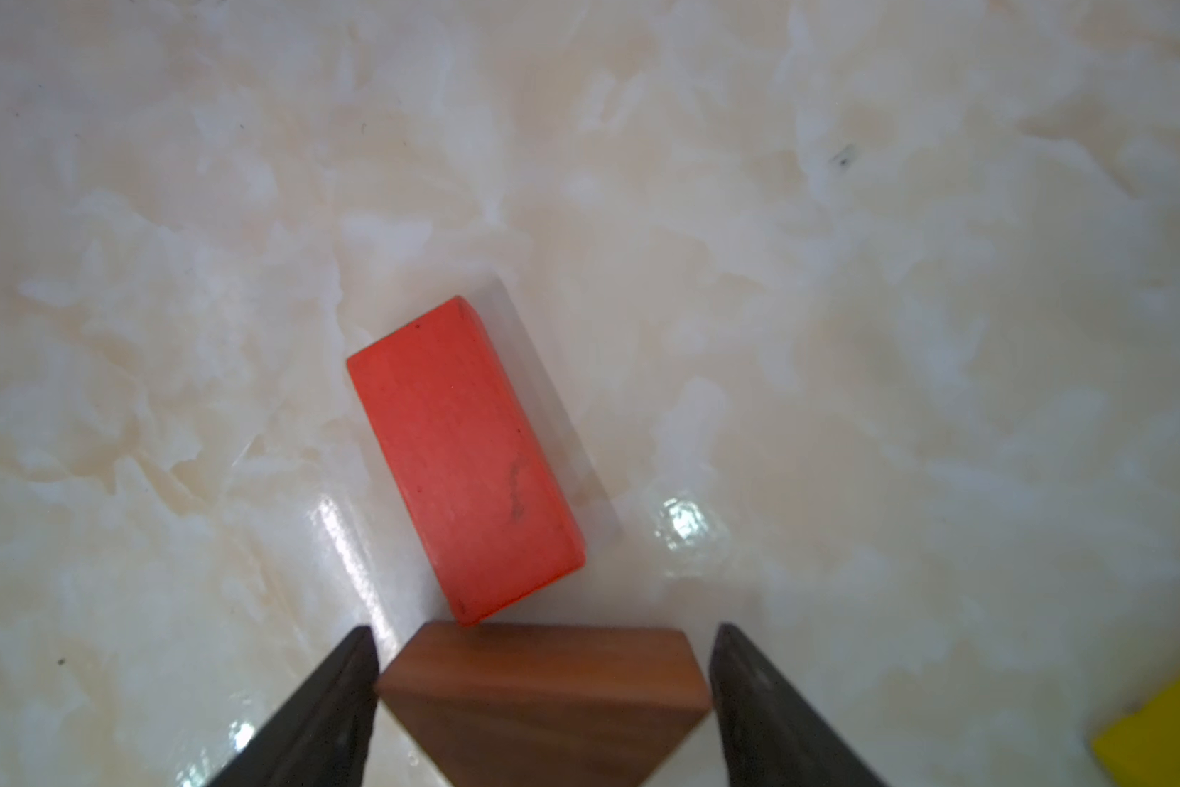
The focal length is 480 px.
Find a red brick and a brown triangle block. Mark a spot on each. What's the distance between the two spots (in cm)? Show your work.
Red brick: pixel (467, 460), depth ≈ 10.0 cm
Brown triangle block: pixel (542, 709), depth ≈ 7.8 cm
Offset in the image plane ≈ 3.8 cm
Depth offset = 10.0 - 7.8 = 2.2 cm
Total distance = √(offset in the image plane² + depth offset²) = √(3.8² + 2.2²) = 4.4 cm
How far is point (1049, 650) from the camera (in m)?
0.100
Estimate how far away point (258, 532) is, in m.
0.117
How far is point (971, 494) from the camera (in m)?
0.103
